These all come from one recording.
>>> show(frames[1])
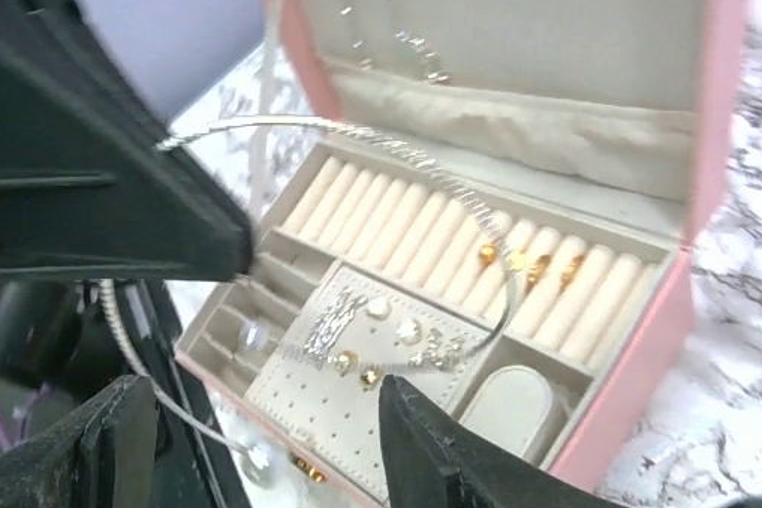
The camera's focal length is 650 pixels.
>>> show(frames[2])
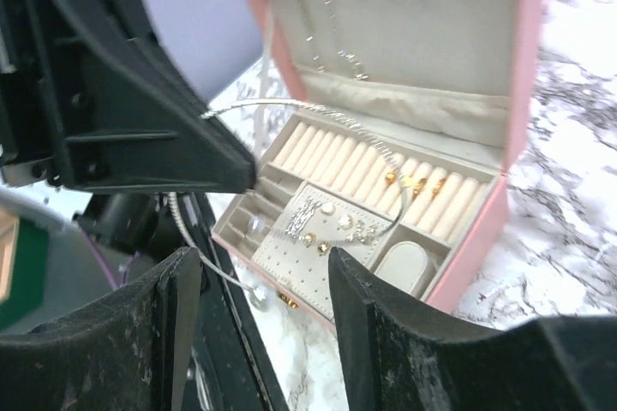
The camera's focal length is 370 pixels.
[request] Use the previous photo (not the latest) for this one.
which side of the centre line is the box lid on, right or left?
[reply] Right.
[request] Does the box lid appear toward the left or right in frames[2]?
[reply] Right.
